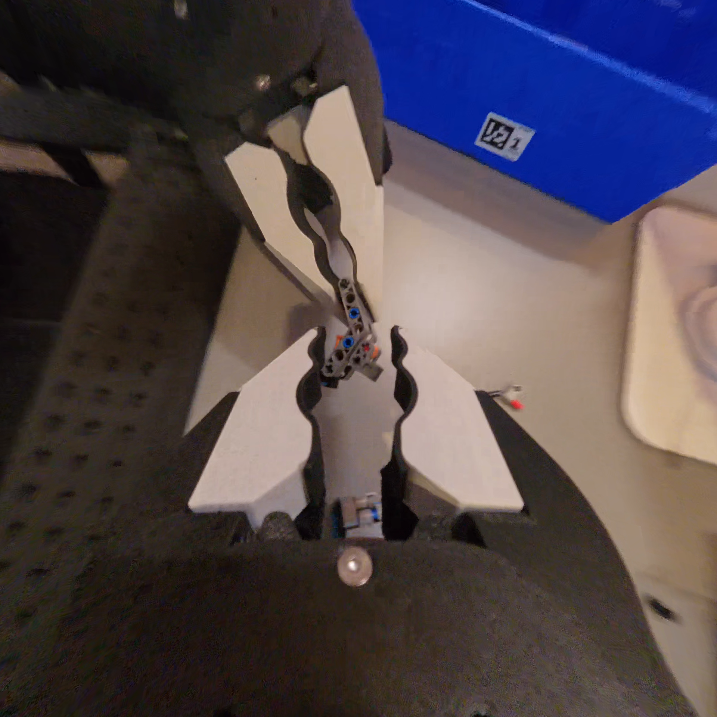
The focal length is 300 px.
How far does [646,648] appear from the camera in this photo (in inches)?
1.75

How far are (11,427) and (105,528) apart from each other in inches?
3.93

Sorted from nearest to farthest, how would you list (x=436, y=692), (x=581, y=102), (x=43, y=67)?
1. (x=436, y=692)
2. (x=581, y=102)
3. (x=43, y=67)

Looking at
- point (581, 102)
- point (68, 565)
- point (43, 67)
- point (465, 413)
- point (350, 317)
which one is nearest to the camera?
point (465, 413)

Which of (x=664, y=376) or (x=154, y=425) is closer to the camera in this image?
(x=154, y=425)

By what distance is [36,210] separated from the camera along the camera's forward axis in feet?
0.860

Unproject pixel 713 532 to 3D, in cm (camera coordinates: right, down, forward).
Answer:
(27.4, 13.4, 23.2)

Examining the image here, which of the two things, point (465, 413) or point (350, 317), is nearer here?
point (465, 413)

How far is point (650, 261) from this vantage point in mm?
273

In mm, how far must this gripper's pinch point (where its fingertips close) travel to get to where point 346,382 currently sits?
91

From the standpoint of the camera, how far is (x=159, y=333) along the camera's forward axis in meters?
0.215

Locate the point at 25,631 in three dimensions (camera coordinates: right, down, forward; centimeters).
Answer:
(-18.9, 15.4, 17.0)

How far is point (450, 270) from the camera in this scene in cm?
26.3

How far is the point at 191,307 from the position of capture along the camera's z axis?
22.3 cm

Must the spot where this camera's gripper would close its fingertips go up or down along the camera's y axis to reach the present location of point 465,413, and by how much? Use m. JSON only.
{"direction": "down", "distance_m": 0.030}

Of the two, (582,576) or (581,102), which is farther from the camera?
(581,102)

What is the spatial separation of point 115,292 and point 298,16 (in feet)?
0.660

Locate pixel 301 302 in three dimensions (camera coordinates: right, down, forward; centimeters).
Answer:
(-4.7, -4.6, 24.7)

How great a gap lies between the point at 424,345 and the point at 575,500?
18.8 cm

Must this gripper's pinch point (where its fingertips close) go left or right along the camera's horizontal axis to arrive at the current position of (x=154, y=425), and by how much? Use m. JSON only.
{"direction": "left", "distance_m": 0.138}

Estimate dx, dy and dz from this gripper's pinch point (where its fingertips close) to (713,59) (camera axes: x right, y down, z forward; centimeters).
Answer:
(30.7, -24.3, 10.8)

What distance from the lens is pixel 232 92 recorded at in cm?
13.0

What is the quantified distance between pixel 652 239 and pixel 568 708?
376mm

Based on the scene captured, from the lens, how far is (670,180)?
226mm

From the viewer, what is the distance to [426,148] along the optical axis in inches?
11.35

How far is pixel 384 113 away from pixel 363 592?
1.190 feet
